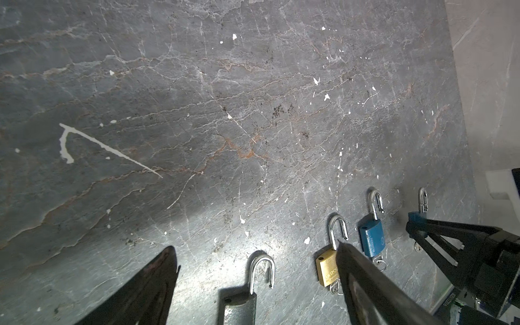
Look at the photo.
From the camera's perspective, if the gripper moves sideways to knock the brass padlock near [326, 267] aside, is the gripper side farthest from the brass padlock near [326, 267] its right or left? left
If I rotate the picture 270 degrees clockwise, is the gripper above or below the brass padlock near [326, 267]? below
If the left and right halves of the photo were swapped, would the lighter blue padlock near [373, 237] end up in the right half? no
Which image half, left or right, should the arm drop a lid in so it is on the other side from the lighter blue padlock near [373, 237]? left
